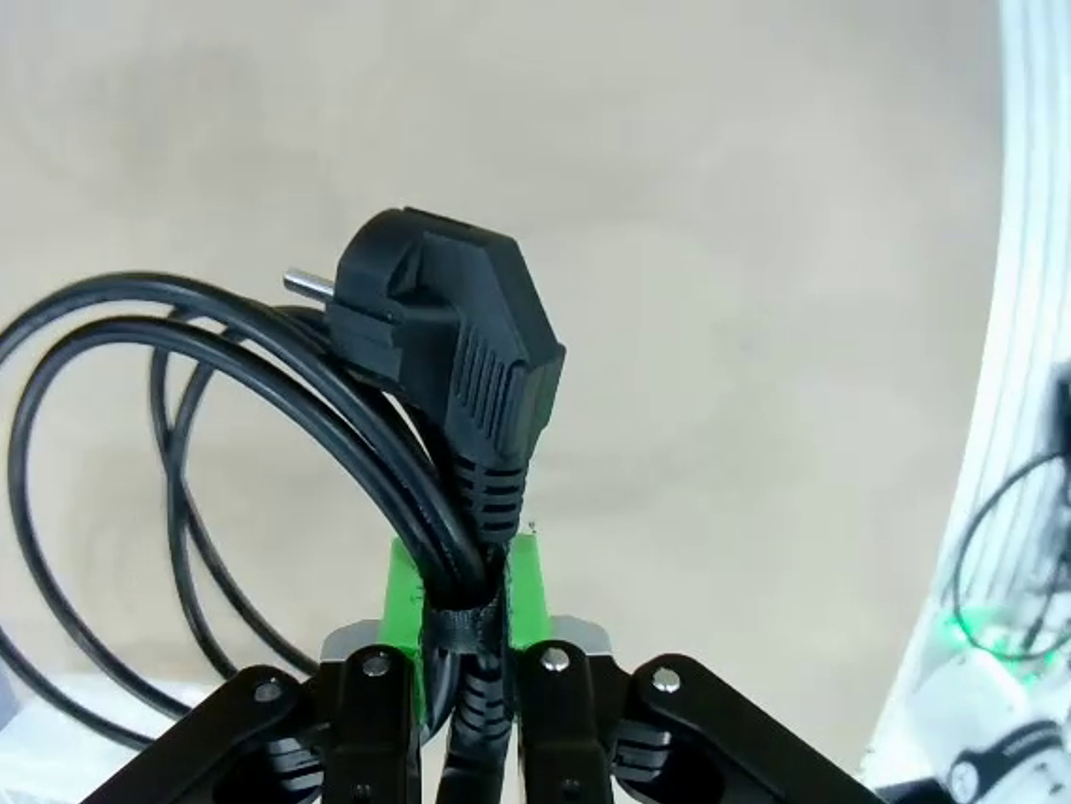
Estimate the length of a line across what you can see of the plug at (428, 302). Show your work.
Actual size ≈ 5.1 cm
Edges: (368, 223), (536, 443)
Size in pixels = √((536 - 368)² + (443 - 223)²) = 277 px
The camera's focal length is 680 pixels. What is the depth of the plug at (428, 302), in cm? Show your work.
Distance from the camera = focal length · actual size / size in pixels = 680 · 5.1 / 277 = 12.5 cm
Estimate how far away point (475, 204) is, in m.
0.265
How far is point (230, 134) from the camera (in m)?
0.253
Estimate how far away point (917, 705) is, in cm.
53.5
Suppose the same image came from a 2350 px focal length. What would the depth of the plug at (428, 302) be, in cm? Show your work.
Distance from the camera = focal length · actual size / size in pixels = 2350 · 5.1 / 277 = 43.3 cm
